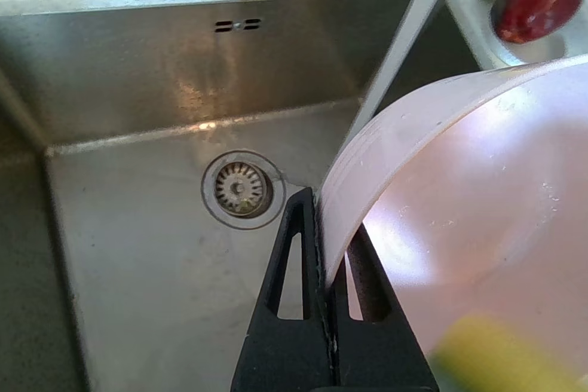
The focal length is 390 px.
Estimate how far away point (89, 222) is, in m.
0.479
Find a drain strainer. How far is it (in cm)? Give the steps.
Pixel: (243, 187)
Endpoints: (201, 190), (284, 190)
Size in the image = 284 - 201 = 83 px
Real size ≈ 11.6 cm
Depth = focal length * real size / size in the image = 390 * 11.6 / 83 = 54.5 cm
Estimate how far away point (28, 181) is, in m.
0.413
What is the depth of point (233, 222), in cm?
52.3
